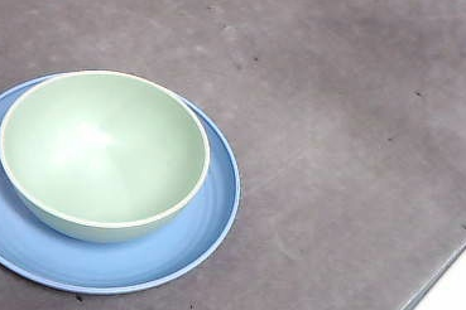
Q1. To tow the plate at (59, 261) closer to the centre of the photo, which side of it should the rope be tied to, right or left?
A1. right

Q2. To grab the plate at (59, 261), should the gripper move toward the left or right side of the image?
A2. left

